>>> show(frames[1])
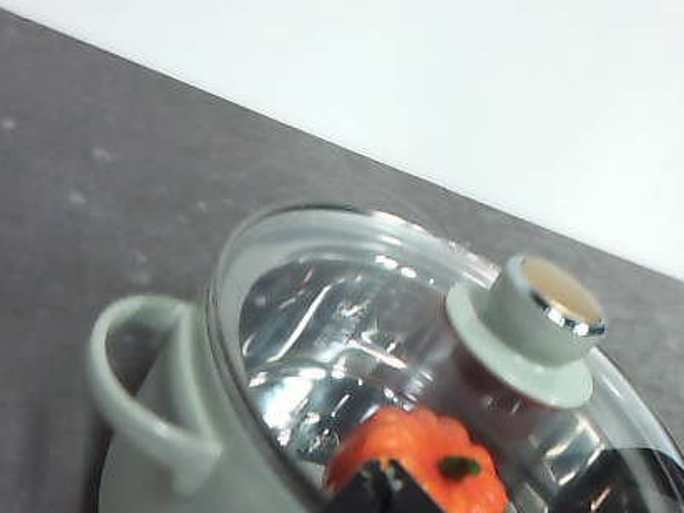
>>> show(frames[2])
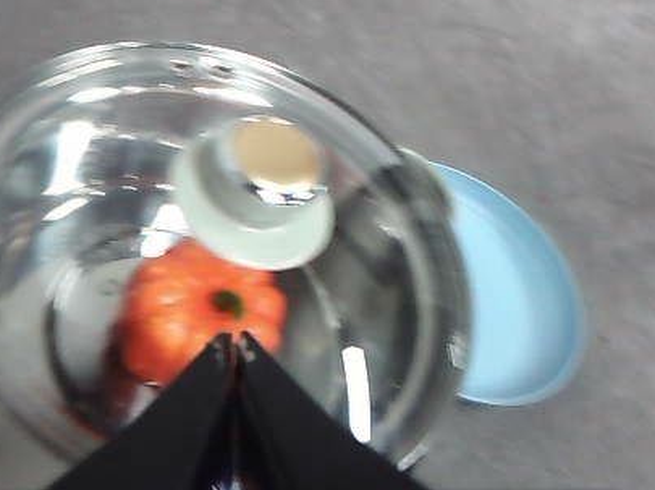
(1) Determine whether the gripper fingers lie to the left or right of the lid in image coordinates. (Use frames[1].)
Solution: left
